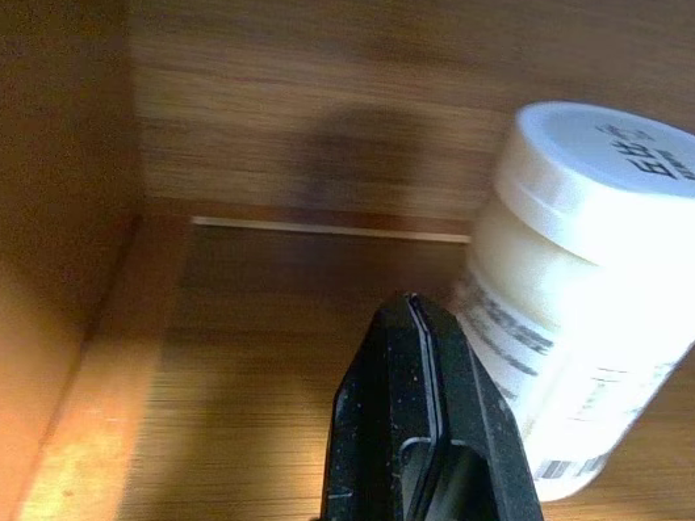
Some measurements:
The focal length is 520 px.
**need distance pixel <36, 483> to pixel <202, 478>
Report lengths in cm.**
Around 4.2cm.

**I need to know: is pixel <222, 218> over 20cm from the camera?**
Yep.

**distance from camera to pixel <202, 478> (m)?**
Looks like 0.145m.

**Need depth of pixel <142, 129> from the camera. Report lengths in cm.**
Pixel <142, 129> sits about 22.3cm away.

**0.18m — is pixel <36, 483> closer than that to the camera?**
Yep.

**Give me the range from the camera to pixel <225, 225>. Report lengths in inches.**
Looks like 9.8in.

